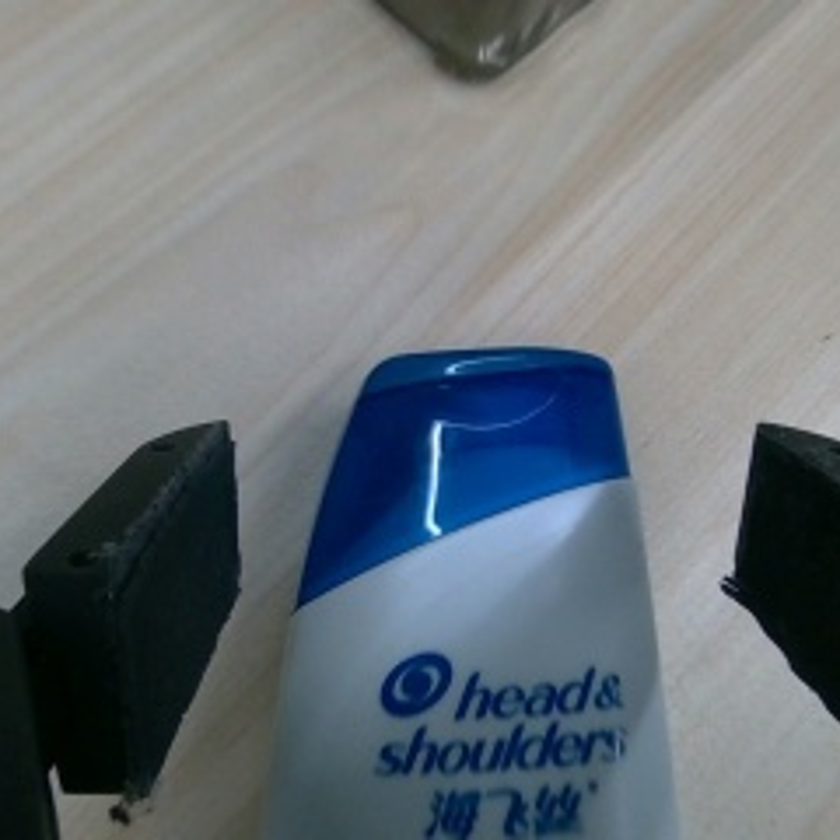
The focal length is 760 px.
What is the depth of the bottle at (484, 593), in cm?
10.9
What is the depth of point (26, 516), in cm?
13.3
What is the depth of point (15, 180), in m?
0.148
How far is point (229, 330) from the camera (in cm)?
14.5
